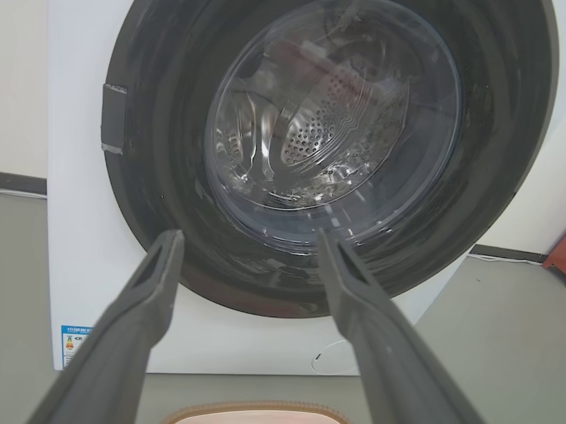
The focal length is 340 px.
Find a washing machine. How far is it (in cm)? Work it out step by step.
Location: (297, 92)
Opposite edges: (48, 163), (531, 163)
Size in pixels = 531 - 48 = 483 px
Actual size ≈ 54.9 cm
Distance from the camera = focal length * actual size / size in pixels = 340 * 54.9 / 483 = 38.6 cm
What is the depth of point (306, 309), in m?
0.465
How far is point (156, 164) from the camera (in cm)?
34.5
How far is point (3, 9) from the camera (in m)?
0.683
